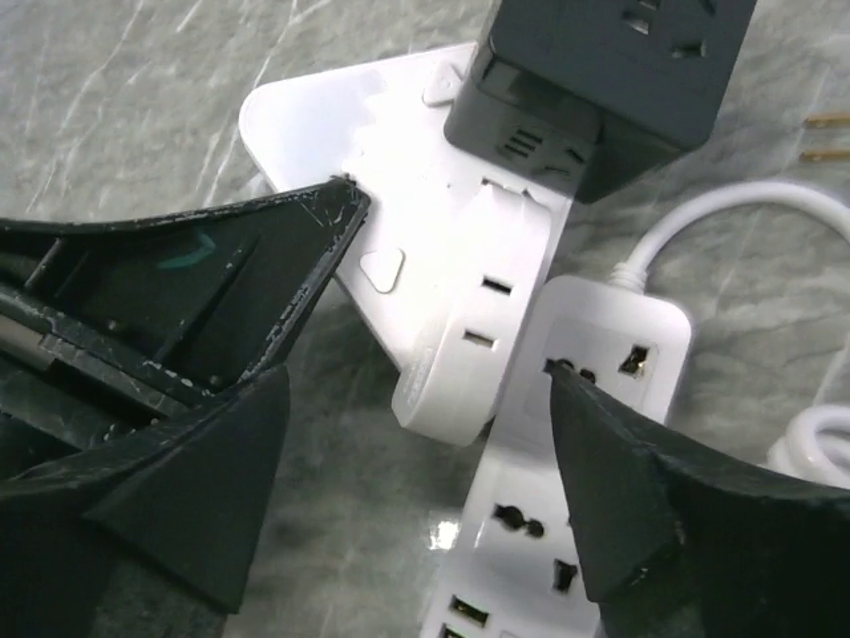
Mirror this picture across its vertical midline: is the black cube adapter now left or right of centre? Left
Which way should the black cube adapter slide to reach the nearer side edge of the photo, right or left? Right
